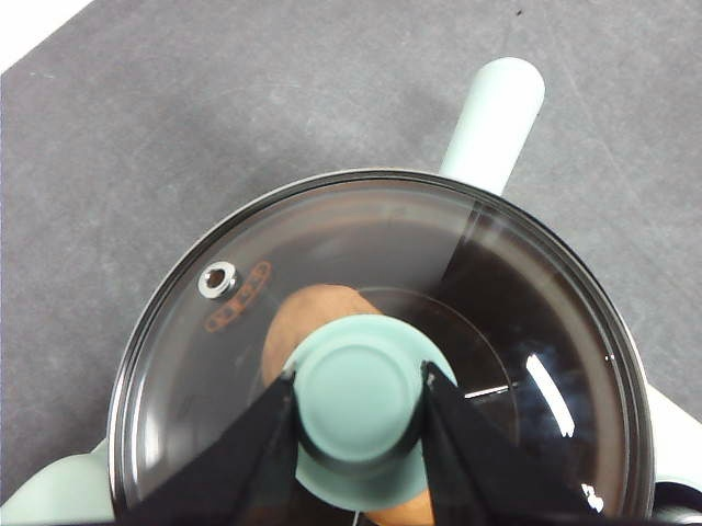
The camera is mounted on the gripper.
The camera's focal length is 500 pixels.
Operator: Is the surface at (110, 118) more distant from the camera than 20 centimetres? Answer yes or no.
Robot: Yes
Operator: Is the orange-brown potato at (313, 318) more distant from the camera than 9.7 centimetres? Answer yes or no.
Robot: Yes
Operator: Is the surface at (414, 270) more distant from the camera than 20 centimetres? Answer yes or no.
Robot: No
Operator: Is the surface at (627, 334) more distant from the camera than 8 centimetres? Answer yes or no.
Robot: Yes
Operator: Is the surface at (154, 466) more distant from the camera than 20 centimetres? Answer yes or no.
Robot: No
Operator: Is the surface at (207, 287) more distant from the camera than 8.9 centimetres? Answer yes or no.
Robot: Yes
